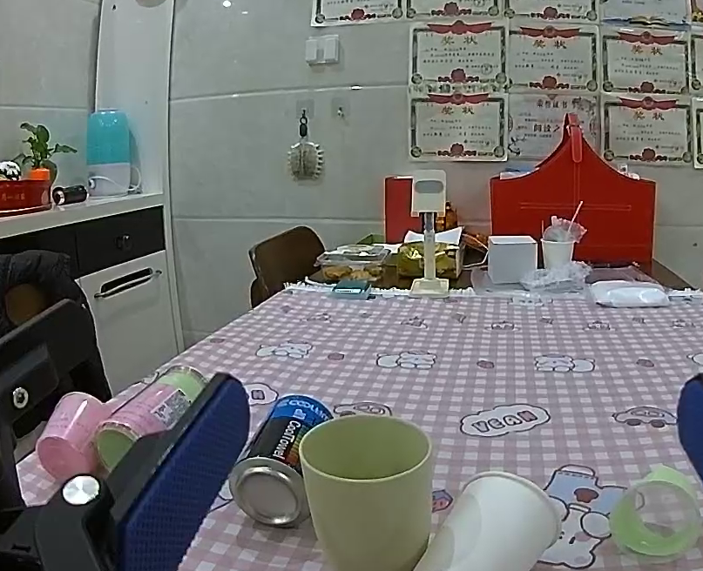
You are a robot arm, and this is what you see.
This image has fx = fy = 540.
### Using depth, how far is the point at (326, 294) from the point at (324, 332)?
0.21 meters.

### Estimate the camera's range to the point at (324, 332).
0.84 meters.

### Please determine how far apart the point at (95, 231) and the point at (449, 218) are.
1.02 meters.

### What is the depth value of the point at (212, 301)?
1.81 meters.

